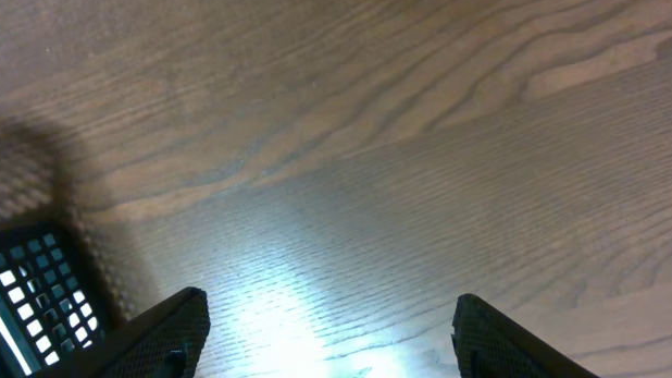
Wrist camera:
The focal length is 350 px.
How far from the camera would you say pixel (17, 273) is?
Pixel (17, 273) sits about 0.225 m away.

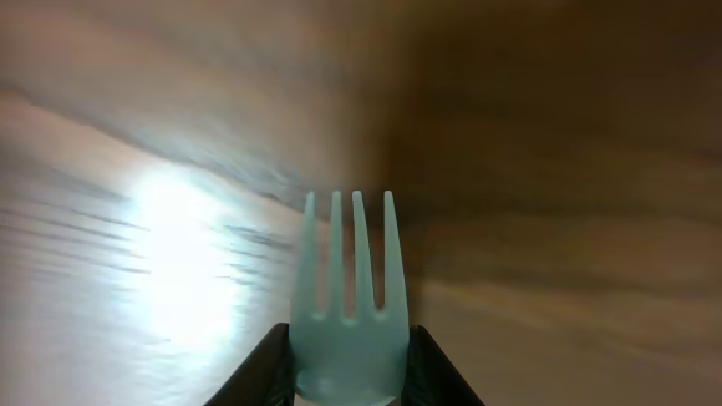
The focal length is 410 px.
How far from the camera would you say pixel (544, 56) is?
Pixel (544, 56) sits about 0.105 m away.

